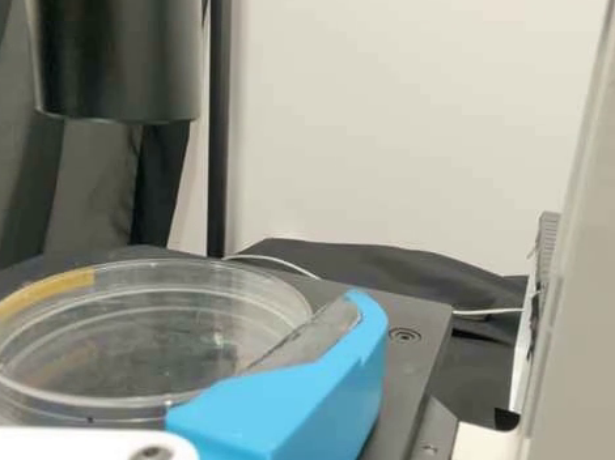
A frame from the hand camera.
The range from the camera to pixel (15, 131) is 84.4 centimetres.
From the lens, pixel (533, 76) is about 80.7 centimetres away.
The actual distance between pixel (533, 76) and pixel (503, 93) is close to 4.4 centimetres.
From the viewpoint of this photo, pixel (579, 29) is 76.9 centimetres away.
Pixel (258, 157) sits 100.4 centimetres from the camera.
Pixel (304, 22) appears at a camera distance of 89.7 centimetres.
